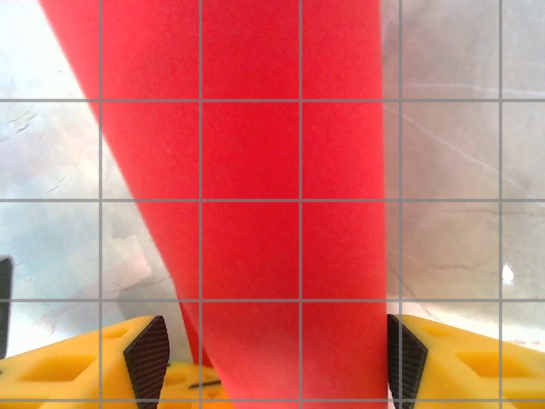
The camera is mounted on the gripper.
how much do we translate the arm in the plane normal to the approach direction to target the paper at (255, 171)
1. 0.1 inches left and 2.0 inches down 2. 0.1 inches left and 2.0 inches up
2
